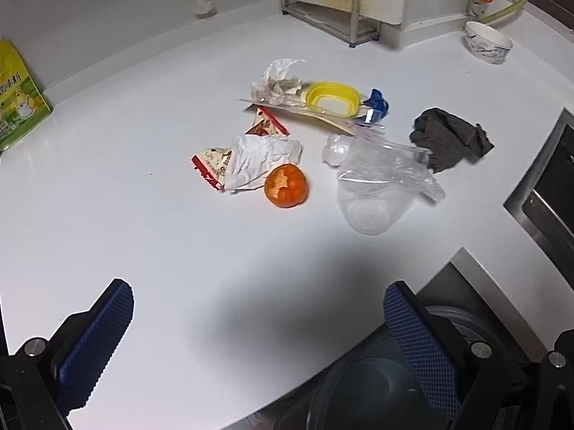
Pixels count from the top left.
After swapping the positions of the blue scrap at pixel (376, 103) and the yellow-green pouch at pixel (3, 98) in an editor, which side of the yellow-green pouch at pixel (3, 98) is the blue scrap at pixel (376, 103) on, right or left? -> left
Is the yellow-green pouch at pixel (3, 98)'s pixel column index in the image higher than the yellow lid at pixel (333, 99)'s? -> no
Which half of the picture (right or left) would you mask so that the dark grey cloth at pixel (450, 138) stays visible? -> left
Zoomed in at the top of this image and scrolling down, which of the yellow lid at pixel (333, 99) or the orange peel at pixel (285, 185) comes into view first? -> the yellow lid
